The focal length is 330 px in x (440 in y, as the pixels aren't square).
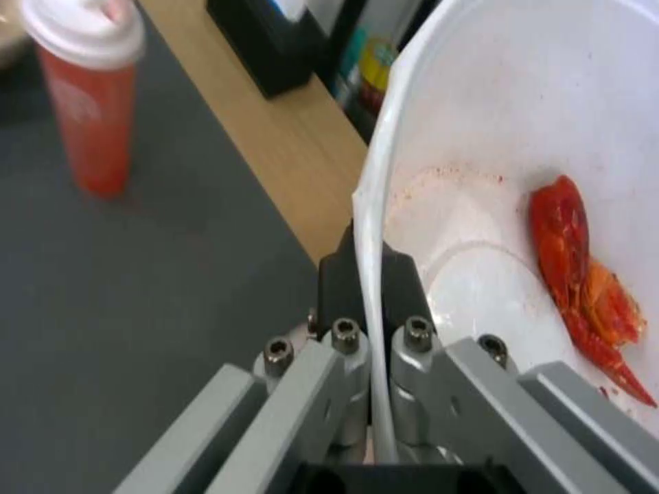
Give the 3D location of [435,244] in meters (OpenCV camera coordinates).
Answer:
(0.060, -0.002, 0.191)

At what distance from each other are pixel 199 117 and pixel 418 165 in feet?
1.46

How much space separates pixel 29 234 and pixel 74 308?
8.2 cm

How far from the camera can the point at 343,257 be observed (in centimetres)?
12.5

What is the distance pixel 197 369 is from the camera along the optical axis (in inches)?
15.67

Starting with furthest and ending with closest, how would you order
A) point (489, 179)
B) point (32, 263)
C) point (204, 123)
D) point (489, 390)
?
1. point (204, 123)
2. point (32, 263)
3. point (489, 179)
4. point (489, 390)

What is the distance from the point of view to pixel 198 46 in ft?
1.95

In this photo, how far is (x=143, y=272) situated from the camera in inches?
16.13

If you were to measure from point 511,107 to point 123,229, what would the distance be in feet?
1.41

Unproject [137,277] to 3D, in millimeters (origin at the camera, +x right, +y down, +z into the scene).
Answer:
(-235, 27, 405)

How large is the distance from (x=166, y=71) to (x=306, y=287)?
0.34 metres

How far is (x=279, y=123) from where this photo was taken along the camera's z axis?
2.027 ft

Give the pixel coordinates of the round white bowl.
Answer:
[522, 171]

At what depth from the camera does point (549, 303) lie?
0.20 metres

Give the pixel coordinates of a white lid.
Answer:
(86,42)

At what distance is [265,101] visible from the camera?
2.026ft

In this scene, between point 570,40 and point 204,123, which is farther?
point 204,123

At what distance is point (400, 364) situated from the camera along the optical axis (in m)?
0.09

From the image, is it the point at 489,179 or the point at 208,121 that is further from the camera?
the point at 208,121
